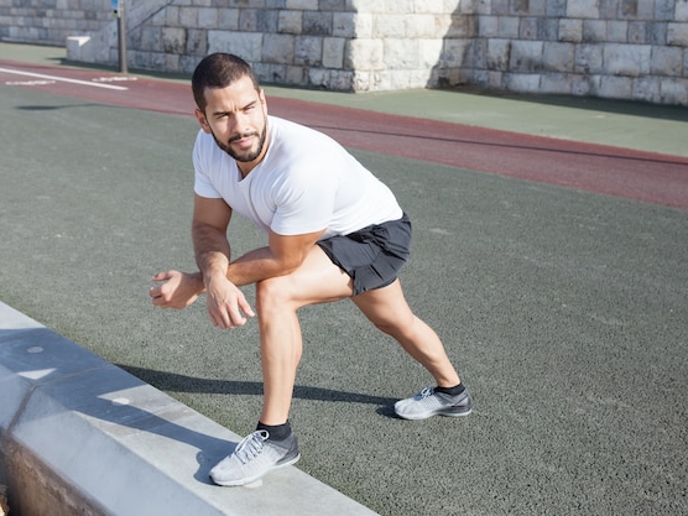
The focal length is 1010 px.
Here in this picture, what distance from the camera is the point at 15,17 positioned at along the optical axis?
1146 inches

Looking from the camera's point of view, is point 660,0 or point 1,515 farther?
point 660,0

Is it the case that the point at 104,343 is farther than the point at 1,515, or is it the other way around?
the point at 104,343

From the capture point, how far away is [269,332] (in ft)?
10.8

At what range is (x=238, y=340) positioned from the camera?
4930 millimetres

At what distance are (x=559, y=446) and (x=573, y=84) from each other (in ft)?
44.2

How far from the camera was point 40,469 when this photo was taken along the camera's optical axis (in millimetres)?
3778

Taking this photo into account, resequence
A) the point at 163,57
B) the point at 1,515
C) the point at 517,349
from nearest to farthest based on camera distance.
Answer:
1. the point at 1,515
2. the point at 517,349
3. the point at 163,57

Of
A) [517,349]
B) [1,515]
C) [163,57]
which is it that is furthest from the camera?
[163,57]

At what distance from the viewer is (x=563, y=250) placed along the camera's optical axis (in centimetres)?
676

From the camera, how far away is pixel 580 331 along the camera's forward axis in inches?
201

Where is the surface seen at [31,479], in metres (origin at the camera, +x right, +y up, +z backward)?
(-1.20, -0.85, -3.87)

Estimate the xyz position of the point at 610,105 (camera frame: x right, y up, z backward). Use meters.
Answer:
(4.06, 2.32, -15.34)

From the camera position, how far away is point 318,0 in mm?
17160

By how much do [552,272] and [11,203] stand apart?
4.19 meters

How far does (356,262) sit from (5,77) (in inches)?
634

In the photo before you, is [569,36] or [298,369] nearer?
[298,369]

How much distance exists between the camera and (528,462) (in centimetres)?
361

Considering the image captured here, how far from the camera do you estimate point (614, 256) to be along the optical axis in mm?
6624

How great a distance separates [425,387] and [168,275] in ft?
4.49

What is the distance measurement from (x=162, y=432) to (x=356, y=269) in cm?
89

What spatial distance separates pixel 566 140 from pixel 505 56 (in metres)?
5.30

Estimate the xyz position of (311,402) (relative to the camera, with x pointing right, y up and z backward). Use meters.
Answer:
(-0.14, -0.60, -4.16)
